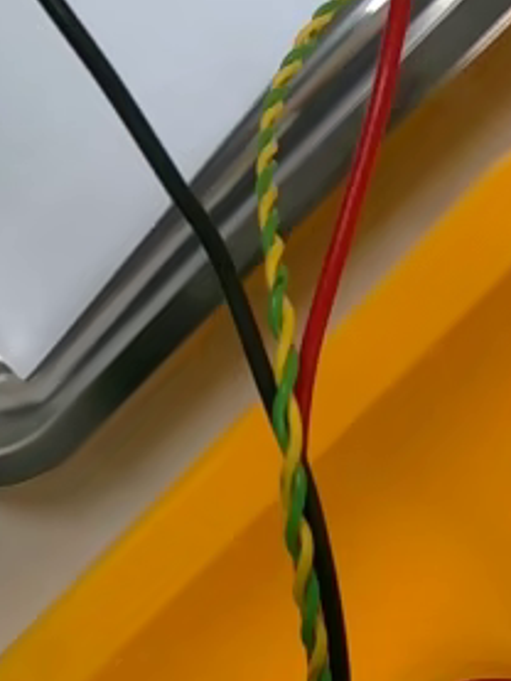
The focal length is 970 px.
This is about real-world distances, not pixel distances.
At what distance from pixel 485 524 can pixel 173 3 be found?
6.23 inches

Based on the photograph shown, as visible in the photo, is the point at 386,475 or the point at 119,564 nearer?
the point at 119,564

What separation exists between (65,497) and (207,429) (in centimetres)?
4.7

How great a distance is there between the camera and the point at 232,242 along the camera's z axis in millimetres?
228

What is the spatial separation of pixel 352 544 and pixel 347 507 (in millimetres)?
11

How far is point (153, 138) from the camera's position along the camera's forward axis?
251 mm

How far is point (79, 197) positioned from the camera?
0.847 feet

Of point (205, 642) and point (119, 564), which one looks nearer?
point (119, 564)

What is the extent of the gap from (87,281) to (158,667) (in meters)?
0.11

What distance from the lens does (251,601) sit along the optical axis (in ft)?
0.90

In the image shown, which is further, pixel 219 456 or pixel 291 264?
pixel 291 264

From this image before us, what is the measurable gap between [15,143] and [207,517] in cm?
11.7

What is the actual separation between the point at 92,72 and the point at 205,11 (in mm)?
33

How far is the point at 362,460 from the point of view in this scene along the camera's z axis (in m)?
0.26

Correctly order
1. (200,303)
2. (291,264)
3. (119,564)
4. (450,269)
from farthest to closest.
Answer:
(291,264), (200,303), (119,564), (450,269)

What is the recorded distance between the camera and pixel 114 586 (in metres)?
0.21

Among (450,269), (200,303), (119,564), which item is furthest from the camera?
(200,303)

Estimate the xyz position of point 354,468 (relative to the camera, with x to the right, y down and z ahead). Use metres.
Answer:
(0.027, 0.035, 0.262)

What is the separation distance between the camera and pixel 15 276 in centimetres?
26.5

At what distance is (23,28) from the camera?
251mm

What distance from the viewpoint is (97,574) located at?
0.681 ft

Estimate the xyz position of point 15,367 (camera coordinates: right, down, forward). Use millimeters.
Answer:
(-65, 7, 270)

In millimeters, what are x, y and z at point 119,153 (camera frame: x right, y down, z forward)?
(-35, -48, 254)
